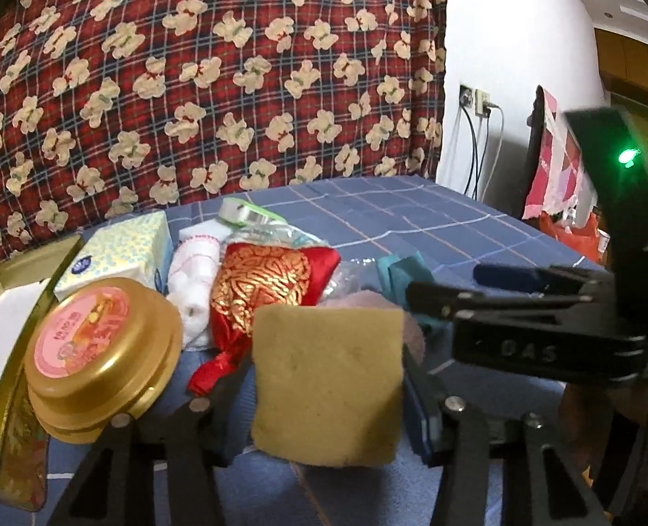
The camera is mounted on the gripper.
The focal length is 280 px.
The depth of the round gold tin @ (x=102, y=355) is 0.10 m.
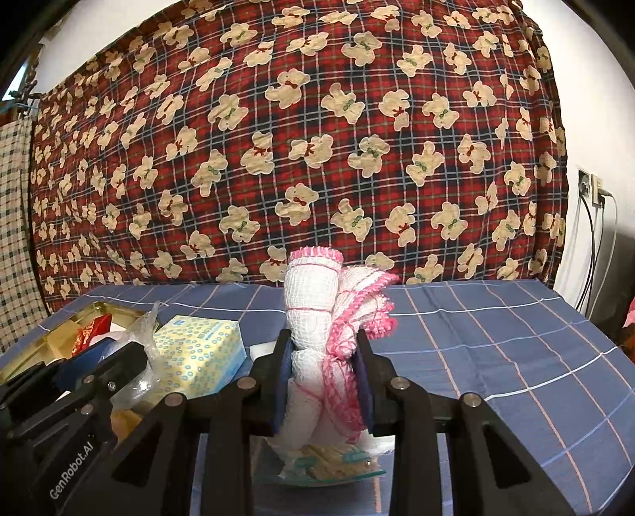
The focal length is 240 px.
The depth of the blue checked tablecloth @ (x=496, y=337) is 0.26 m.
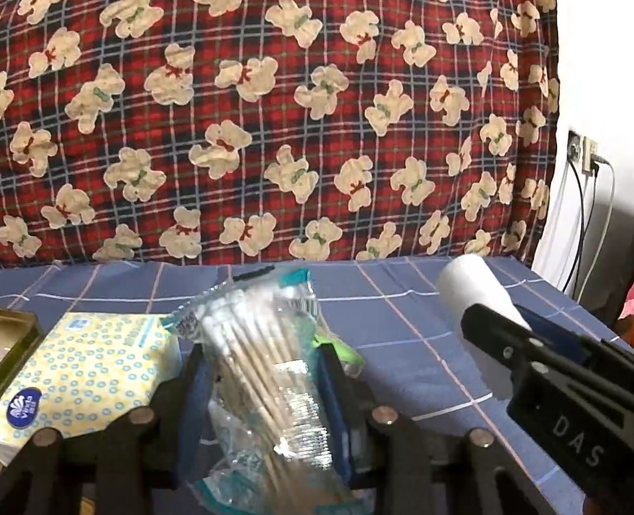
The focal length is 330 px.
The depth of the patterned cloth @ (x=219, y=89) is 0.34 m.
